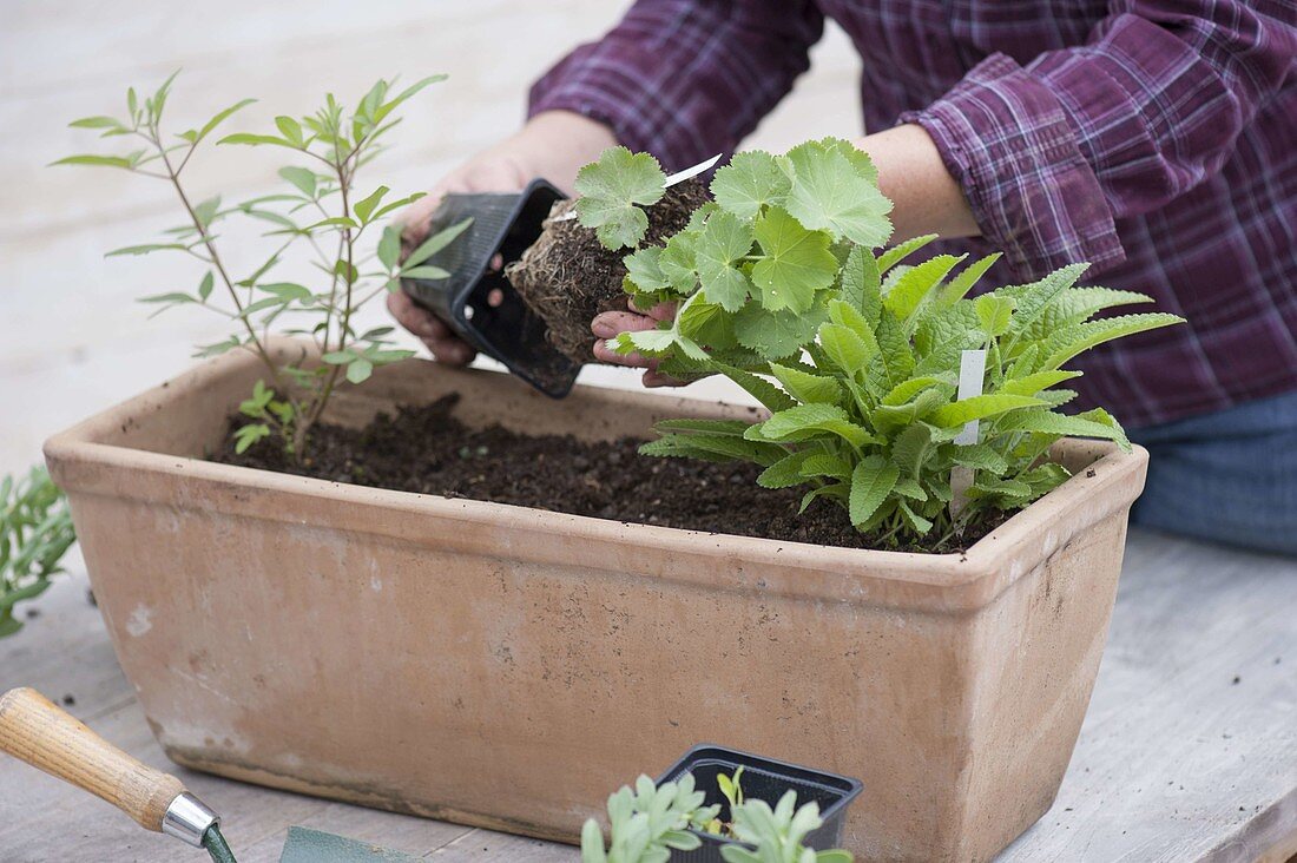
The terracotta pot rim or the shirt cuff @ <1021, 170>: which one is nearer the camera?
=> the terracotta pot rim
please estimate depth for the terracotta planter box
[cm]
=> 111 centimeters
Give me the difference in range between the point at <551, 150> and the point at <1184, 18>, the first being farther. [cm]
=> 26 centimeters
